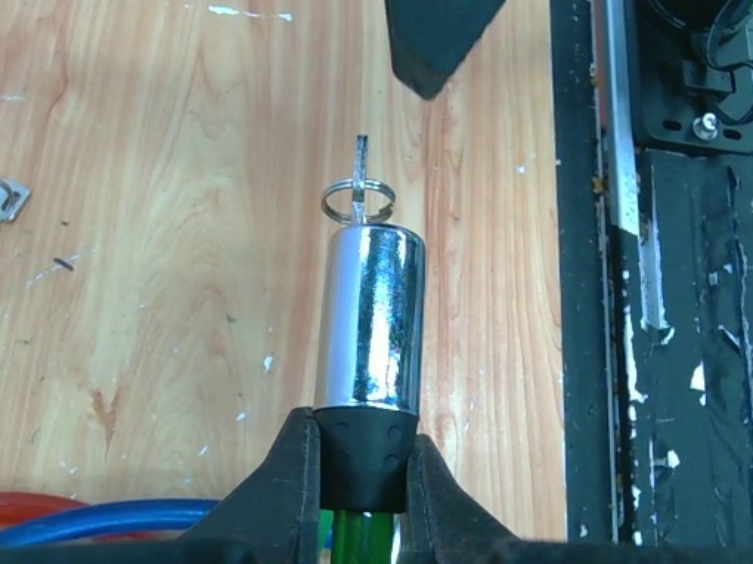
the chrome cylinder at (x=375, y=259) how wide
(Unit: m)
Approximately 0.020m.
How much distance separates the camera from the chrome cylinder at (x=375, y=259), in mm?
Approximately 128mm.
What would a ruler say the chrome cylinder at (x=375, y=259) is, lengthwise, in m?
Approximately 0.037m.
